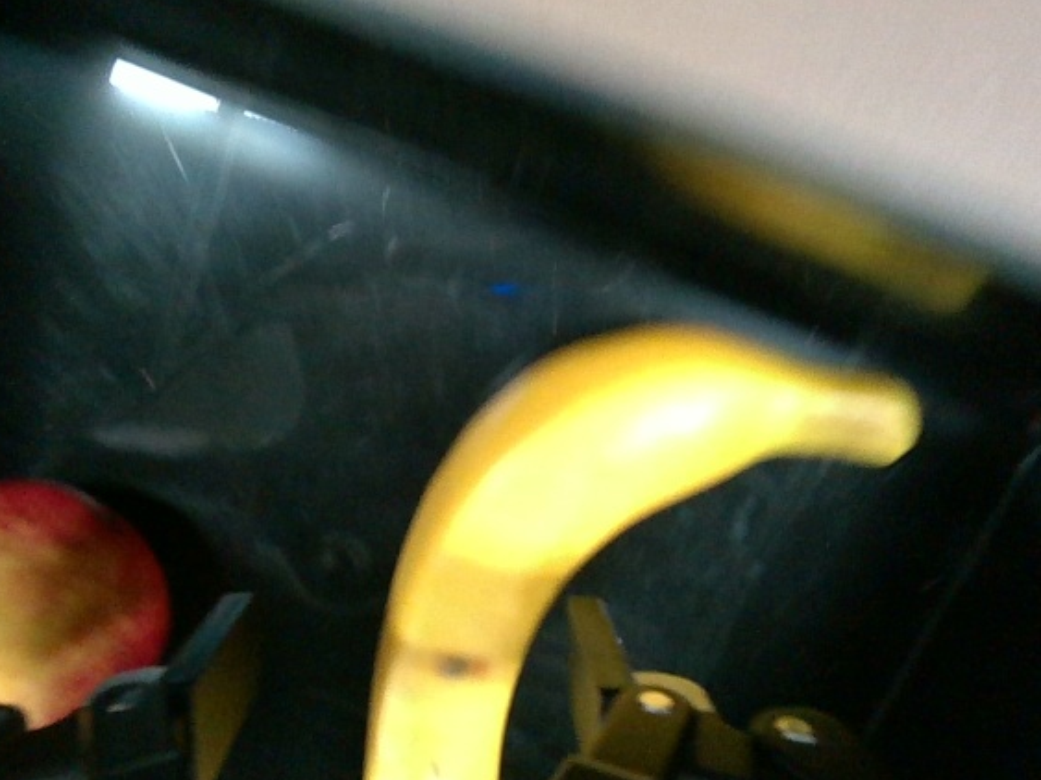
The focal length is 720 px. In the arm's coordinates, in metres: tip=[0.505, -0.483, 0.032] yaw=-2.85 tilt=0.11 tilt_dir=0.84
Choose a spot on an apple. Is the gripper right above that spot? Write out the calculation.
Apple: at (15, 594)
Where the gripper would land: (410, 652)
Gap right in the image ≈ -0.079 m
Gap up in the image ≈ 0.022 m
Image right, in the arm's axes = (cos(yaw), sin(yaw)) = (cos(-2.85), sin(-2.85)) = (-0.958, -0.287)
Image up, in the arm's axes = (-sin(yaw), cos(yaw)) = (0.287, -0.958)
Move = gap right * image right + gap up * image up = -0.079 * (-0.958, -0.287) + 0.022 * (0.287, -0.958) = (0.082, 0.002) m
New position = tip + move = (0.505, -0.483) + (0.082, 0.002) = (0.587, -0.481) m
Length of the move = sqrt(0.082^2 + 0.002^2) = 0.082 m
Lined up (within 0.02 m)? 0.082 >= 0.02, so no
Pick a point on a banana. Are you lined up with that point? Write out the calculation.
Banana: at (627, 420)
Where the gripper would land: (410, 652)
Gap right in the image ≈ 0.047 m
Gap up in the image ≈ 0.056 m
Image right, in the arm's axes = (cos(yaw), sin(yaw)) = (cos(-2.85), sin(-2.85)) = (-0.958, -0.287)
Image up, in the arm's axes = (-sin(yaw), cos(yaw)) = (0.287, -0.958)
Move = gap right * image right + gap up * image up = 0.047 * (-0.958, -0.287) + 0.056 * (0.287, -0.958) = (-0.029, -0.067) m
New position = tip + move = (0.505, -0.483) + (-0.029, -0.067) = (0.476, -0.550) m
Length of the move = sqrt((-0.029)^2 + (-0.067)^2) = 0.073 m
Lined up (within 0.02 m)? 0.073 >= 0.02, so no
